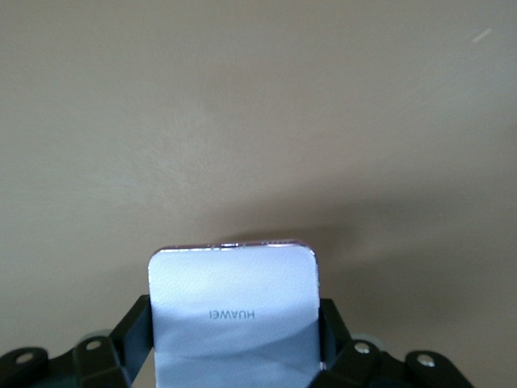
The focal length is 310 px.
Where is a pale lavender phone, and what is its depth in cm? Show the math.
Position in the image: (236, 306)
Edge pixels: (153, 319), (317, 313)
Apparent span = sqrt((317 - 153)**2 + (319 - 313)**2) = 164 px
True span ~ 7.4 cm
Depth = focal length * true span / apparent span = 310 * 7.4 / 164 = 14.0 cm
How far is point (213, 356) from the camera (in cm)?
14.0
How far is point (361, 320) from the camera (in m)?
0.22
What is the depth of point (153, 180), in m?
0.21
